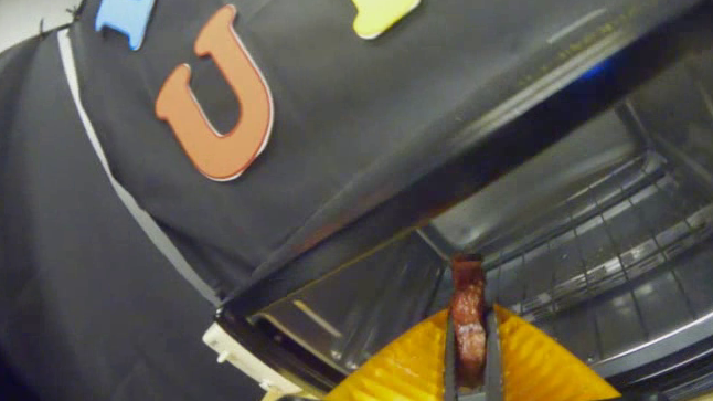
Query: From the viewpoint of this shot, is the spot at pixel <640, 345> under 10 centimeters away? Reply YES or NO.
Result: NO.
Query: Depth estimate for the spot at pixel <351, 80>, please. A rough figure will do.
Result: ~50 centimeters.
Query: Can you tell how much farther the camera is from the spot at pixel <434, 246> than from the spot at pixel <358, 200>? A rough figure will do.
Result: ~23 centimeters.
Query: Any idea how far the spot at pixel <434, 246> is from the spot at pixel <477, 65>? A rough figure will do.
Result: ~28 centimeters.
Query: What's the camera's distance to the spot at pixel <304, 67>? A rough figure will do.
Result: ~53 centimeters.
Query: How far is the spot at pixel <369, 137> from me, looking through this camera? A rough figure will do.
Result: ~52 centimeters.
